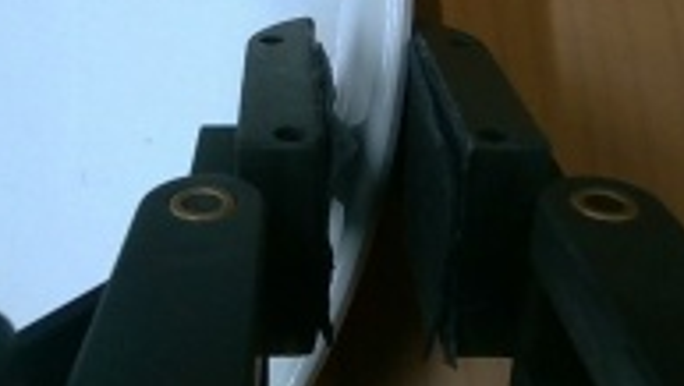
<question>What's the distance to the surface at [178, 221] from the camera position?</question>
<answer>0.071 metres.</answer>
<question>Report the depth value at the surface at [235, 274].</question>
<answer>0.066 metres.</answer>
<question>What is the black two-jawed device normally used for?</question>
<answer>Gripping and holding things</answer>
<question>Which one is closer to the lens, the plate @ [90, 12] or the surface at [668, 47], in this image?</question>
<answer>The surface at [668, 47].</answer>
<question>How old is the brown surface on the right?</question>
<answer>I can't tell its age from the photo.</answer>
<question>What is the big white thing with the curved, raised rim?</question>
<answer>A plate</answer>
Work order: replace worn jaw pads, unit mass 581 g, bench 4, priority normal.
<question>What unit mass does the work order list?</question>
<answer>581 g</answer>
